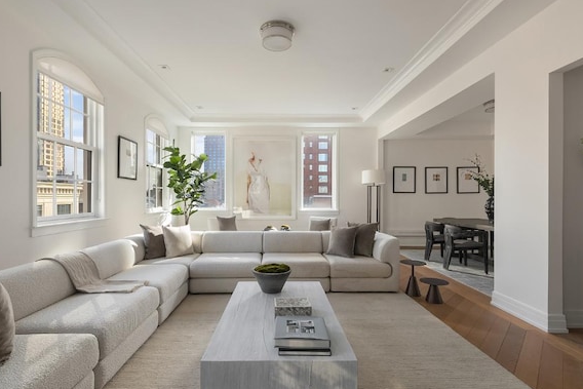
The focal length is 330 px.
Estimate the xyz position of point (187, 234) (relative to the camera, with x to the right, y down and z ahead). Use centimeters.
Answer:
(-137, 53, 429)

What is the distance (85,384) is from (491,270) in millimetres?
5456

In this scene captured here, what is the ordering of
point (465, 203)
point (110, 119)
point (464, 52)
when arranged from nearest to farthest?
point (464, 52) → point (110, 119) → point (465, 203)

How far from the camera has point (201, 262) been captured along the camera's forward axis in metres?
3.80

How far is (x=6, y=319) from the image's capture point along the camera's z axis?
4.90 feet

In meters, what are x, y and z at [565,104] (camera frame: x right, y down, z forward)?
(2.33, -0.77, 2.92)

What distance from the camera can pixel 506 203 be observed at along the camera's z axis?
3316 millimetres

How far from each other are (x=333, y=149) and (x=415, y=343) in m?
5.48

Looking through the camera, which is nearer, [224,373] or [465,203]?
[224,373]

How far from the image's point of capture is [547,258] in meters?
2.80

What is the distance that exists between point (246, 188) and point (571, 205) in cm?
558

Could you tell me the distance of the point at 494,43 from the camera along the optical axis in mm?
3430

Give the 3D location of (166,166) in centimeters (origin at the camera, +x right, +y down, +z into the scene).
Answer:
(-222, -49, 582)

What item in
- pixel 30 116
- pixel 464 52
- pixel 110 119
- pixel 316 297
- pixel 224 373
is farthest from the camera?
pixel 110 119

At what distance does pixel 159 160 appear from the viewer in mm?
6312

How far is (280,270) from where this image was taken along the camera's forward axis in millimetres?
2560

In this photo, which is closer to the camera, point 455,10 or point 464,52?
point 455,10

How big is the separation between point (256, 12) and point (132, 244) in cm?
275

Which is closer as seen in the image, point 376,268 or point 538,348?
point 538,348

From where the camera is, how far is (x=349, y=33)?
3.44 metres

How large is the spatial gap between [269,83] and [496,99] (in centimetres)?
290

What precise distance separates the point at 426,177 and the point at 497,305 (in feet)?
15.3

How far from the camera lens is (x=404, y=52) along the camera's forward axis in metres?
3.93
